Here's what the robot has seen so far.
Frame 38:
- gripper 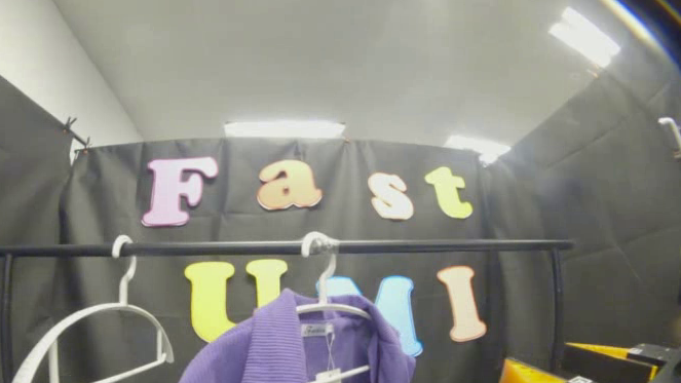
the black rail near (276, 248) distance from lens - 39.1 cm
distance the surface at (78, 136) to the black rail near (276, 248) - 148.1 cm
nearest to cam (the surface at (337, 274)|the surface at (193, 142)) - the surface at (337, 274)
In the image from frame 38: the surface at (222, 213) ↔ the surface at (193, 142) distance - 43.5 cm
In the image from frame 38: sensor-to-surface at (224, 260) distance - 100.5 cm
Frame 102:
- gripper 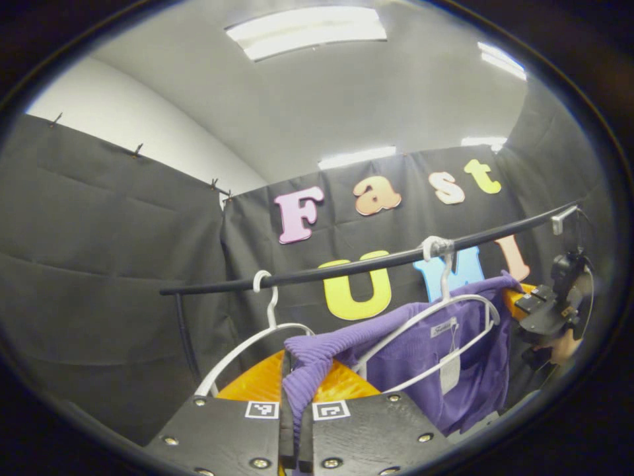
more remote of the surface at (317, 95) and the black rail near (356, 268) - the surface at (317, 95)
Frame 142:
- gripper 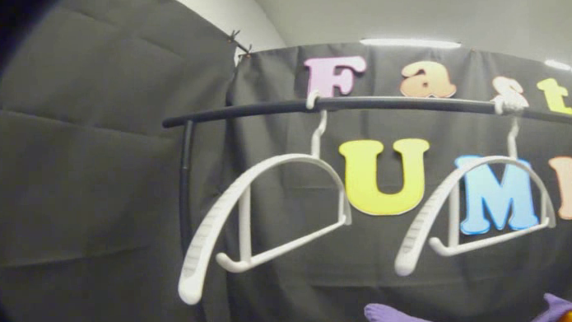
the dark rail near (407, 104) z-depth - 28.7 cm
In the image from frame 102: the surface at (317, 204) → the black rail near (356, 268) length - 91.7 cm
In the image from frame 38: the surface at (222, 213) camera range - 113.2 cm
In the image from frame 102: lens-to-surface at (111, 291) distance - 48.5 cm
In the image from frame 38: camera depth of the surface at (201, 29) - 193.3 cm
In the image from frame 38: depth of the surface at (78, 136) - 121.7 cm
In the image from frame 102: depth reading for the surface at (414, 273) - 83.7 cm
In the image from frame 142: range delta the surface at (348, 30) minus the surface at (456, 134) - 177.2 cm
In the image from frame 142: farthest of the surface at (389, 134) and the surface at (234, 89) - the surface at (234, 89)
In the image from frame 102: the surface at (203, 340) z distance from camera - 81.5 cm
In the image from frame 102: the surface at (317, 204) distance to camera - 115.0 cm
